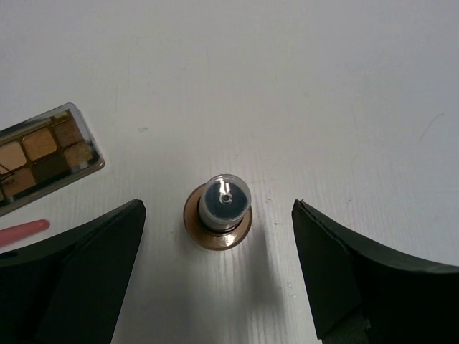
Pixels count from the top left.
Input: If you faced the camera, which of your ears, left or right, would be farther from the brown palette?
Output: left
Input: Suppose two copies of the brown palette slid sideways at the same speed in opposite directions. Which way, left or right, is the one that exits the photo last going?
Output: right
